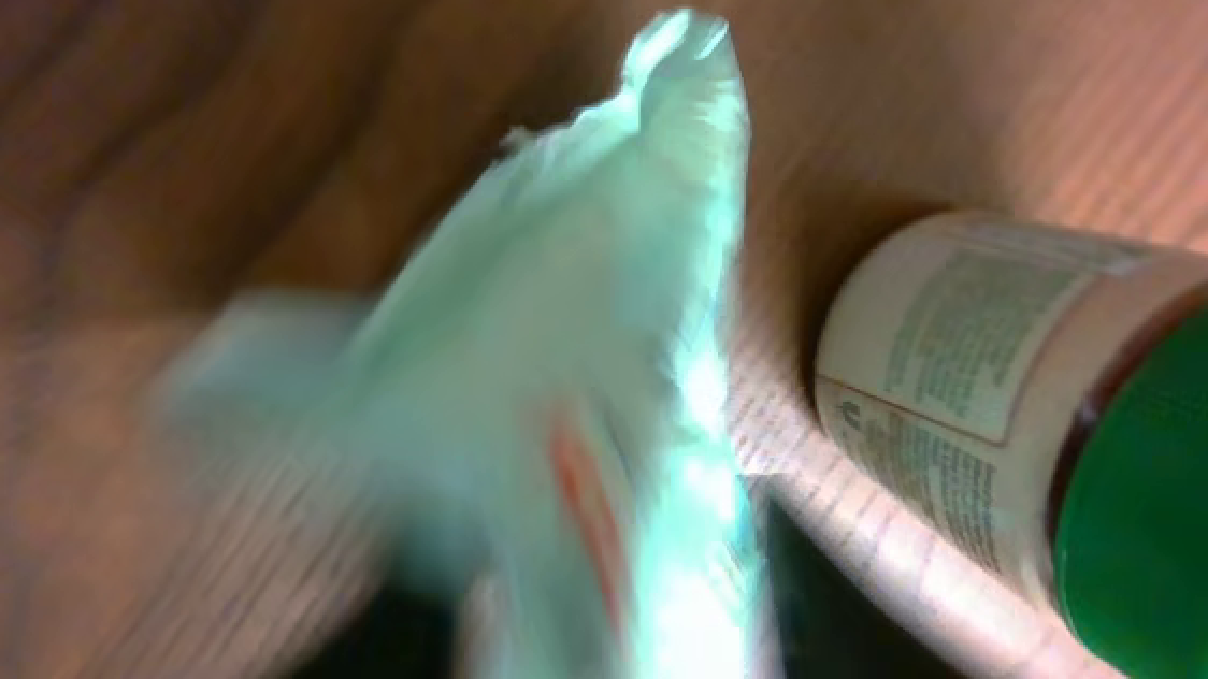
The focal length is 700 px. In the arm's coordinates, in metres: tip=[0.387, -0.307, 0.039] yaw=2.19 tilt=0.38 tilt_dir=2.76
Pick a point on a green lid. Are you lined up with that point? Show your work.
Green lid: pixel (1172, 540)
Going straight down, the gripper lands at: (517, 409)
Error right in the image ≈ 0.073 m
Error up in the image ≈ 0.002 m
Image right, in the arm's axes = (cos(yaw), sin(yaw)) = (cos(2.19), sin(2.19)) = (-0.580, 0.814)
Image up, in the arm's axes = (-sin(yaw), cos(yaw)) = (-0.814, -0.580)
Move = error right * image right + error up * image up = 0.073 * (-0.580, 0.814) + 0.002 * (-0.814, -0.580) = (-0.044, 0.058) m
Target = tip + move = (0.387, -0.307) + (-0.044, 0.058) = (0.343, -0.249) m
Length of the move = sqrt((-0.044)^2 + 0.058^2) = 0.073 m
Lined up (within 0.02 m)? 0.073 >= 0.02, so no
